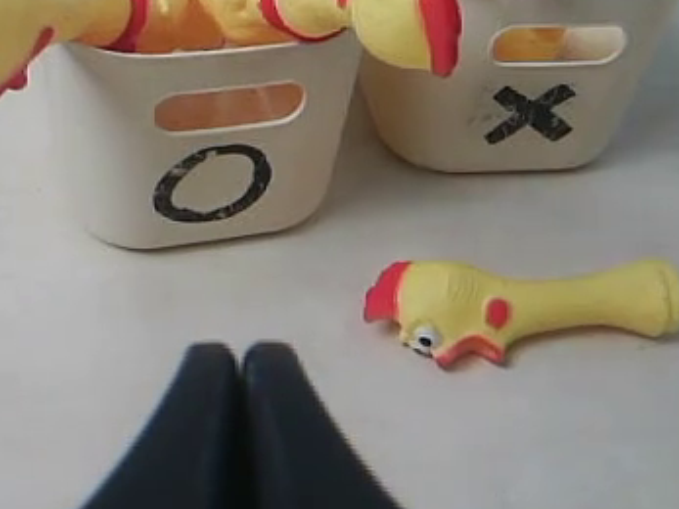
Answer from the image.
Question: How far from the camera would you say pixel 478,116 is in centimeters?
Answer: 58.4 cm

Question: Which sits in front relative to the camera, pixel 104,89 or pixel 8,245?
Answer: pixel 104,89

Question: From this vantage point, how far off is pixel 159,255 in centimeters?
Answer: 54.2 cm

Question: Estimate how far from the lens pixel 351,408 is. I need it in centimeters.
Answer: 49.2 cm

Question: Estimate depth: pixel 347,306. I need it in centimeters.
Answer: 53.7 cm

Question: Pixel 184,143 is how far from the camera in centimeters?
Answer: 47.8 cm

